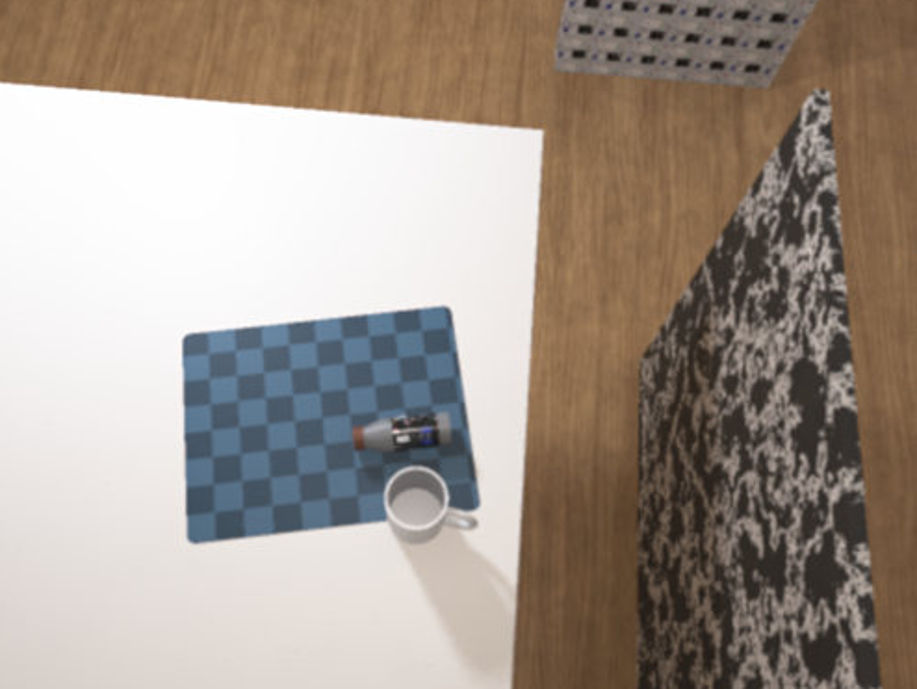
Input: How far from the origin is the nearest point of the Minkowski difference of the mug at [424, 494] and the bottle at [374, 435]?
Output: about 4.4 cm
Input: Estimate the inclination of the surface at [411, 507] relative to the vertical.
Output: about 90°
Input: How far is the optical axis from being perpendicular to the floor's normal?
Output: about 67°
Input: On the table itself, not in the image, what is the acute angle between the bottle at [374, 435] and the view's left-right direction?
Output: about 8°
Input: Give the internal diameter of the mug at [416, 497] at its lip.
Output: about 6.8 cm
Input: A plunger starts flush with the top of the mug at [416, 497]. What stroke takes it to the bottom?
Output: about 9.5 cm
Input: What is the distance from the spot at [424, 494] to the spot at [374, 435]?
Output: about 9.9 cm
